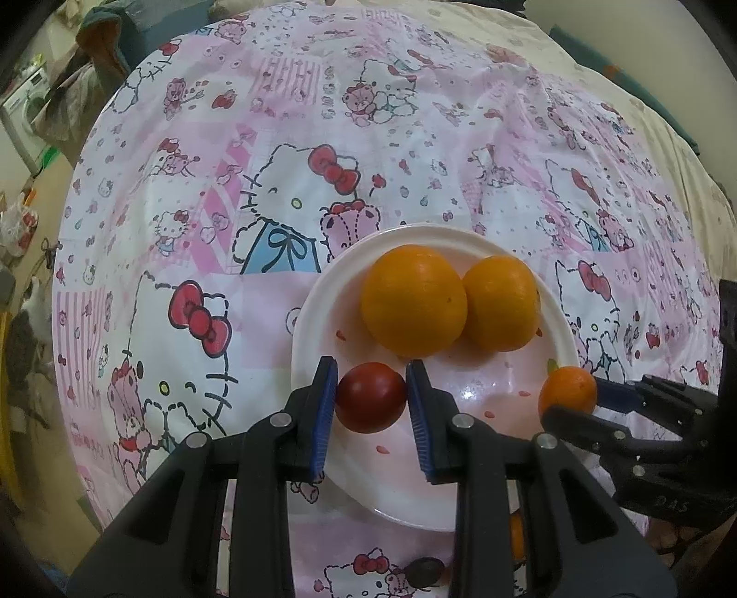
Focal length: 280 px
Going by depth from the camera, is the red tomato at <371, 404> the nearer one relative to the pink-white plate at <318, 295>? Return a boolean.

true

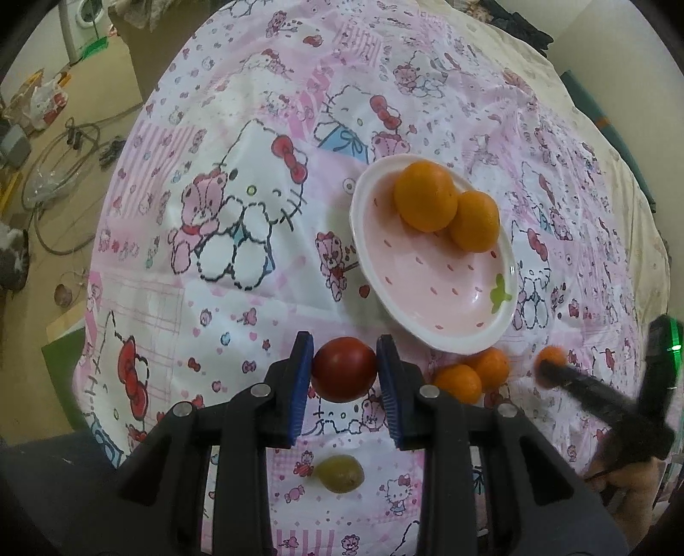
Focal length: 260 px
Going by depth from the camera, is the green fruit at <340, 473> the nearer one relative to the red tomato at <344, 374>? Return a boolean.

false

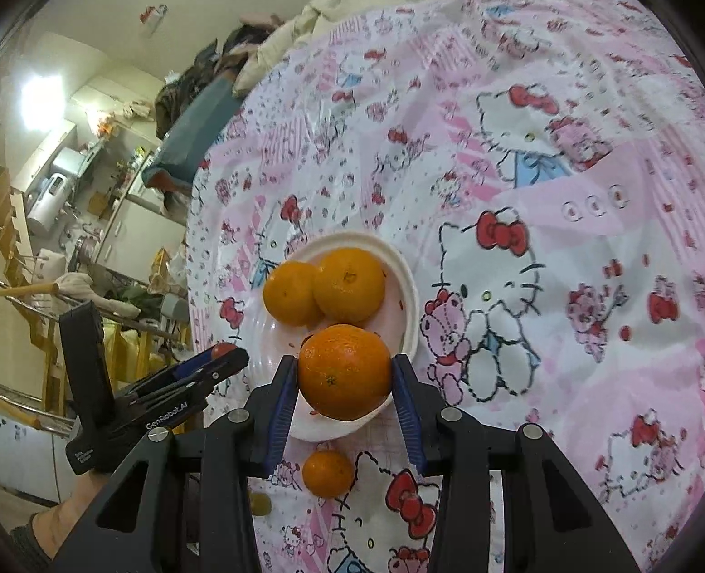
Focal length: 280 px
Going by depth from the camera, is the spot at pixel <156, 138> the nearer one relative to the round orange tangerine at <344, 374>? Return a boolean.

false

